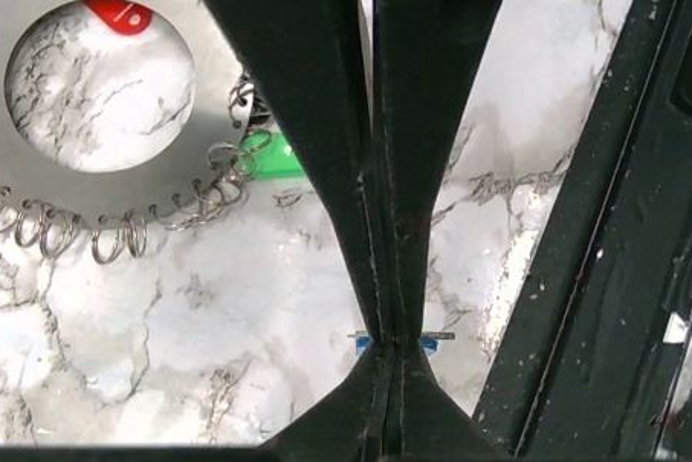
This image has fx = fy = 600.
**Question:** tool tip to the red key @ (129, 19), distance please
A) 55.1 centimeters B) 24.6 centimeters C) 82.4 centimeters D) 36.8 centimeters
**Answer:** B) 24.6 centimeters

